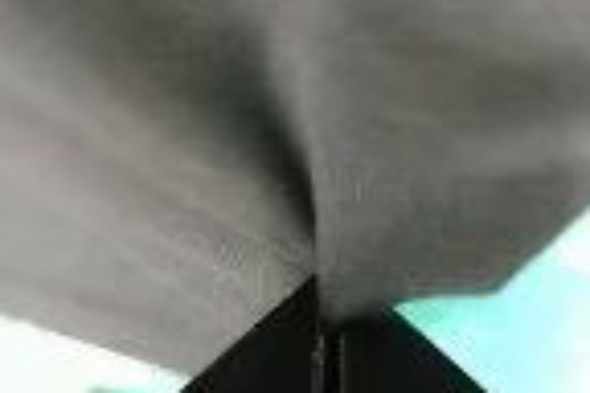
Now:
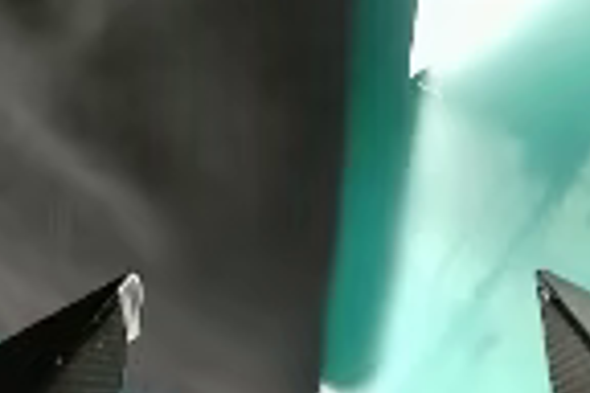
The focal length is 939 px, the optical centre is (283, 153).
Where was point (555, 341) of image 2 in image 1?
on the gripper
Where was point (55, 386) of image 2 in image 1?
on the gripper
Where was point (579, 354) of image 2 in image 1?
on the gripper
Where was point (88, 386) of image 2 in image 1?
on the gripper
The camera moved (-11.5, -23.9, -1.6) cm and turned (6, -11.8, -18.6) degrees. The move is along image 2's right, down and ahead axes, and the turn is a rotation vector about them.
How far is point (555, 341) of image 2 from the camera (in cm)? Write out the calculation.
In image 1: it moves with the camera, so can't triangulate
Depth ~ 16.0 cm
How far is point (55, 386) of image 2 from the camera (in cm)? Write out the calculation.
In image 1: it moves with the camera, so can't triangulate
Depth ~ 13.1 cm
